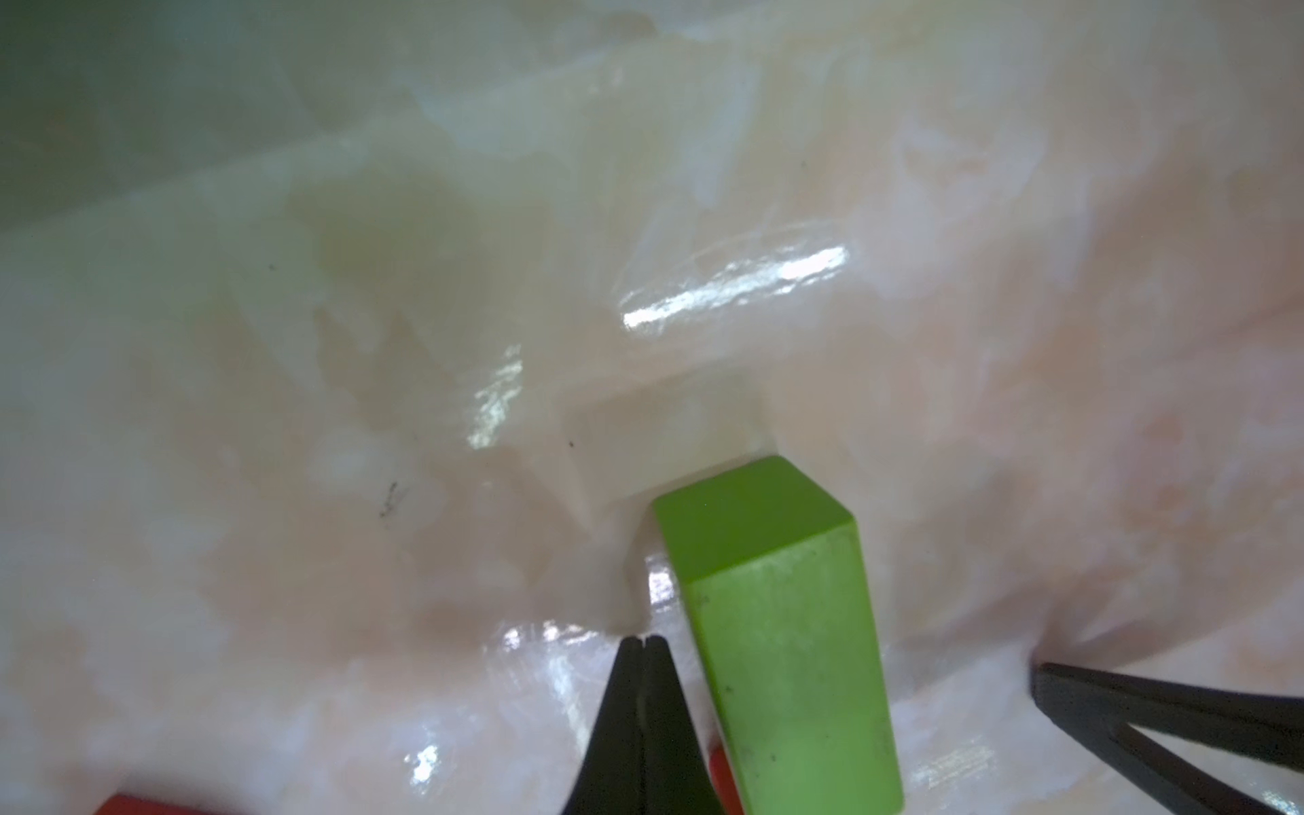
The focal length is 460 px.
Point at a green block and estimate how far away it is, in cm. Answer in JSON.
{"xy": [763, 541], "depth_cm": 7.5}
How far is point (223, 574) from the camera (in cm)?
8.8
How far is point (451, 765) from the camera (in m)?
0.104
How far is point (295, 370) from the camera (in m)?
0.082
